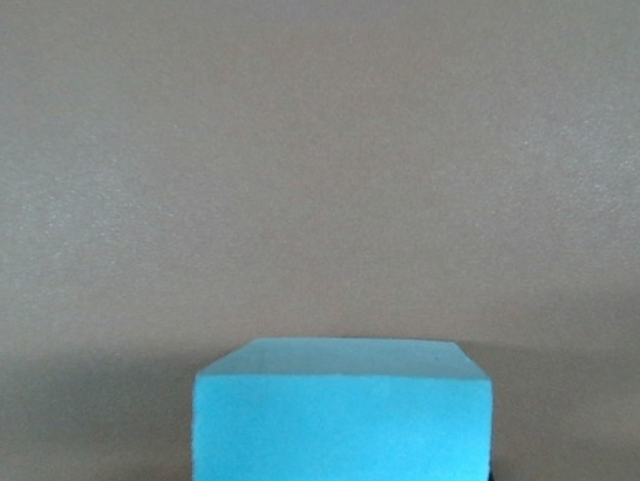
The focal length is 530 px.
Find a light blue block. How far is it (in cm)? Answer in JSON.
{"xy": [344, 450], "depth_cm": 10.8}
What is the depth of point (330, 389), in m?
0.108
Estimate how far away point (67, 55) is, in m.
0.183
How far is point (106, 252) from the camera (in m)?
0.180
